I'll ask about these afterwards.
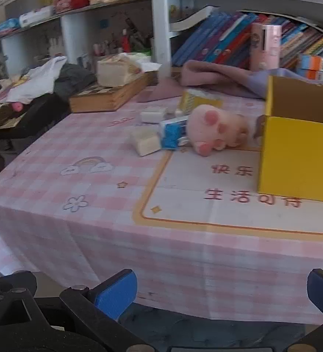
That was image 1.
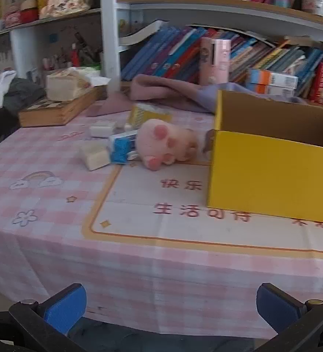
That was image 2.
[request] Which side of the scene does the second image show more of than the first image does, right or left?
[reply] Right.
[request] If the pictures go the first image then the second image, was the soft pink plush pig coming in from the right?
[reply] Yes.
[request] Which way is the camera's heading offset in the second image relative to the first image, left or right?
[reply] Right.
